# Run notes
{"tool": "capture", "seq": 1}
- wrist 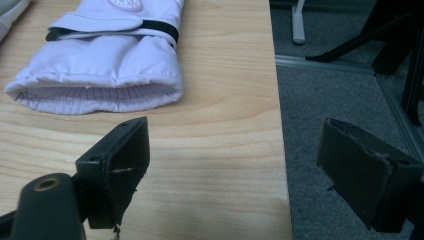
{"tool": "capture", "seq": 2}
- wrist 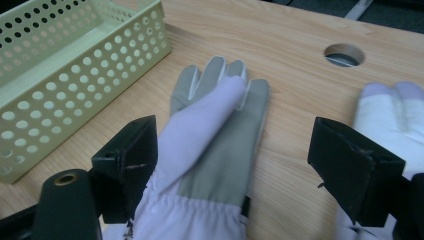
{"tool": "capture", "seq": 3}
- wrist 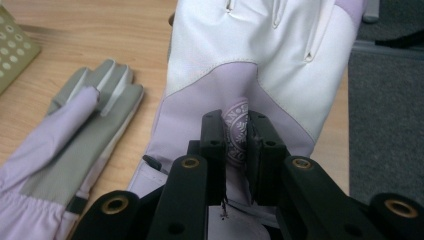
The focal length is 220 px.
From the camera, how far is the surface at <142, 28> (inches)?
14.4 in from the camera.
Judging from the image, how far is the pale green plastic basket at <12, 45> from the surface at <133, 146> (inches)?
About 10.3 in, straight-line.
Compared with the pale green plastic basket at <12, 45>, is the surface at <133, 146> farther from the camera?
No
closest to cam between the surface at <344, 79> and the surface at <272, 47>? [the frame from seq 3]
Closer: the surface at <272, 47>
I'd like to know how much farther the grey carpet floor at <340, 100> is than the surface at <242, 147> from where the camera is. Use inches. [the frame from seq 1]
by 34.2 in
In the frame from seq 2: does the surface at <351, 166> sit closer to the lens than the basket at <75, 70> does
Yes
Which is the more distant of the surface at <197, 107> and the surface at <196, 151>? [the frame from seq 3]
I'd go with the surface at <197, 107>.
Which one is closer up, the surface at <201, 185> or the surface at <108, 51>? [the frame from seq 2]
The surface at <201, 185> is closer to the camera.
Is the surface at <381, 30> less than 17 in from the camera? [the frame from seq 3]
No
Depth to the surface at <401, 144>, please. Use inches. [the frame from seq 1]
Maybe 33.6 in.
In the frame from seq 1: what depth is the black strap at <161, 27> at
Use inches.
About 6.8 in from the camera.
